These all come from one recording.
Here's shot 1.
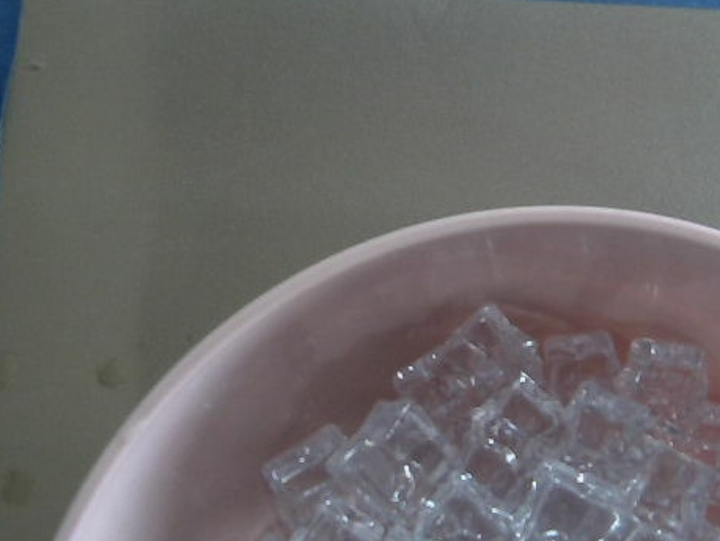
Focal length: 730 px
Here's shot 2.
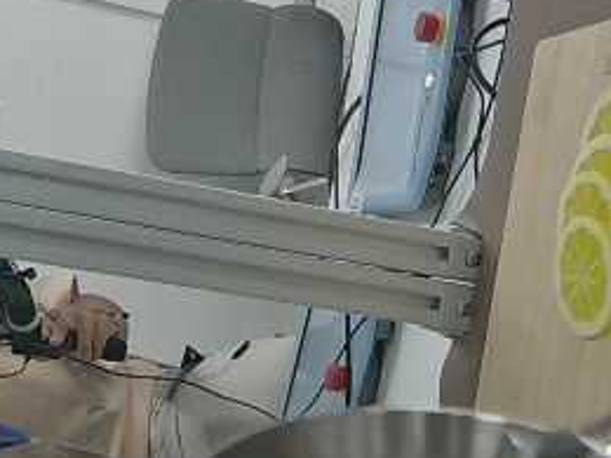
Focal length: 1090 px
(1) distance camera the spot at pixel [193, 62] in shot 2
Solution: About 250 cm.
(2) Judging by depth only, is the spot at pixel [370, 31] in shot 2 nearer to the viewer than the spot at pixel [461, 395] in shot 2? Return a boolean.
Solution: False
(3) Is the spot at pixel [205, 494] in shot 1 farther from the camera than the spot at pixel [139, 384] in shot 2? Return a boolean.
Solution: False
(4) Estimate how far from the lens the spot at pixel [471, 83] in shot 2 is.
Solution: About 103 cm.
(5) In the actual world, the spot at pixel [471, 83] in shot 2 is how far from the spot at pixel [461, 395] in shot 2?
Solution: About 43 cm.
